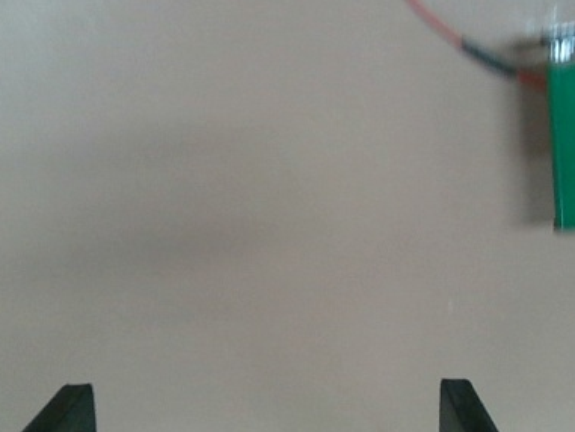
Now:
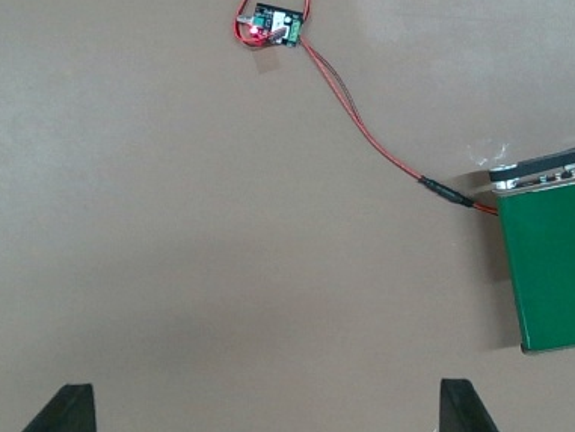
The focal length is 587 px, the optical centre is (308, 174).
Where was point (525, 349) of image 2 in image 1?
[558, 228]
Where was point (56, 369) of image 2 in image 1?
[61, 233]
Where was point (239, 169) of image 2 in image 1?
[259, 24]
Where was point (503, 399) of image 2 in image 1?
[524, 277]
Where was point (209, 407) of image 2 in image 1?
[221, 275]
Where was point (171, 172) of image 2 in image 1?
[183, 25]
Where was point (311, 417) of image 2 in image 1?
[326, 289]
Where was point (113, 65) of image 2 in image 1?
out of view
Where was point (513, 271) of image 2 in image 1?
[557, 144]
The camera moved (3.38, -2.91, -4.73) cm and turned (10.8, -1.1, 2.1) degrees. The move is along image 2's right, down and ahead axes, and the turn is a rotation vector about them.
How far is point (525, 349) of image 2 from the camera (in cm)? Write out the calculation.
Same point in image 1: (558, 228)
Lens distortion: small
Without the rotation = (558, 228) rotated by (-10.8, 1.1, -2.1) degrees = (584, 334)
Parallax in x = 584 − 525 = 59 px
Pixels from centre = 584 − 308 = 276 px
Depth = (focal length × move right − pixels from centre × move ahead) ÷ parallax = (587 × 3.38 − 276 × (-4.73)) ÷ 59 = (1984.06 − (-1305.48)) ÷ 59 = 3289.54 ÷ 59 = 55.8 cm
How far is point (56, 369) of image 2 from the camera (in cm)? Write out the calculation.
Same point in image 1: (61, 233)
Lens distortion: small
Without the rotation = (61, 233) rotated by (-10.8, 1.1, -2.1) degrees = (69, 357)
Parallax in x = 69 − 56 = 13 px
Pixels from centre = 69 − 308 = -239 px
Depth = (focal length × move right − pixels from centre × move ahead) ÷ parallax = (587 × 3.38 − (-239) × (-4.73)) ÷ 13 = (1984.06 − 1130.47) ÷ 13 = 853.59 ÷ 13 = 65.7 cm
